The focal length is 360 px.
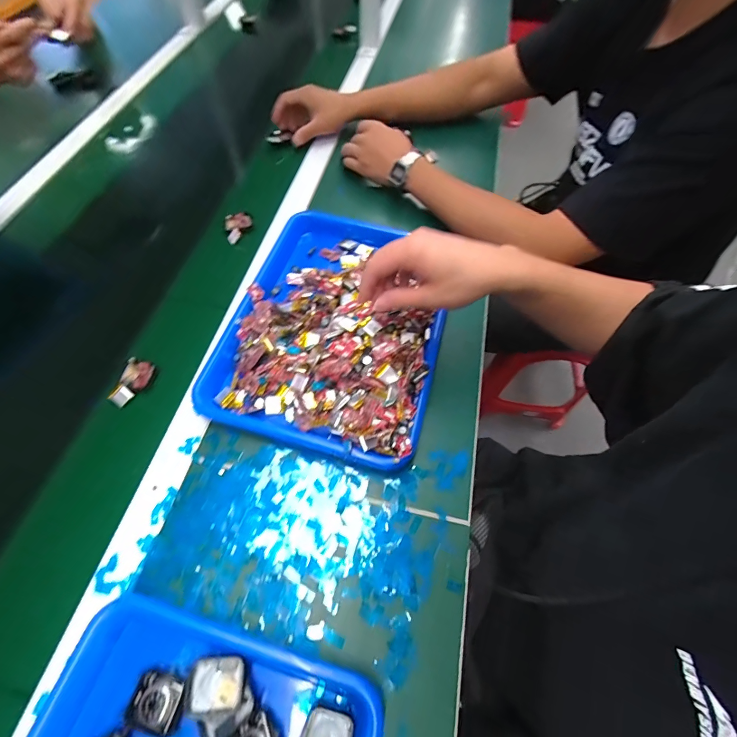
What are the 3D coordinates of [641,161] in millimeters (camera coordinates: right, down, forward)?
(313, -238, 417)

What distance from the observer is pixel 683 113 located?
39.7cm

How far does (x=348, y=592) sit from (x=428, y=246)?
324 millimetres

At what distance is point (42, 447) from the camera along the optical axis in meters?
0.82

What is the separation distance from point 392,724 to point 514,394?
1.42m

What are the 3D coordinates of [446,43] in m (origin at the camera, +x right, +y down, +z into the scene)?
(0.354, -1.481, 1.654)

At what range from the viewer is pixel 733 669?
7.52 inches

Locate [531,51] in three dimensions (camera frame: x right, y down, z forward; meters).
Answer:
(0.302, -0.587, 0.671)

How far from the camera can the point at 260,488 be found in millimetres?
377

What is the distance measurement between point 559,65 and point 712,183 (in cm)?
44.0

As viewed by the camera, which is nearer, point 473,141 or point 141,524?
point 141,524

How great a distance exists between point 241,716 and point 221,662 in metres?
0.04

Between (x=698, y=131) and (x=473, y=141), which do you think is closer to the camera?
(x=698, y=131)

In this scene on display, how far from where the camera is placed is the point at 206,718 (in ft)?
0.91

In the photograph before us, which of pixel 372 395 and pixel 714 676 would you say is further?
pixel 372 395

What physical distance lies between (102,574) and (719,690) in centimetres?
45.7

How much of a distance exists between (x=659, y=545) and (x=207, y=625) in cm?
34.8

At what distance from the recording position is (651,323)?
33.5 cm

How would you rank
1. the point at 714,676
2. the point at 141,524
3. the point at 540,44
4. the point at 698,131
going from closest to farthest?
1. the point at 714,676
2. the point at 141,524
3. the point at 698,131
4. the point at 540,44

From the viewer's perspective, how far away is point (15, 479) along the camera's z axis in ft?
2.63

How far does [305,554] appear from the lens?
0.35 m

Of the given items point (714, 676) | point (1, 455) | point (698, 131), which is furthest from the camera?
point (1, 455)

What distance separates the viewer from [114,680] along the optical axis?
0.29 meters
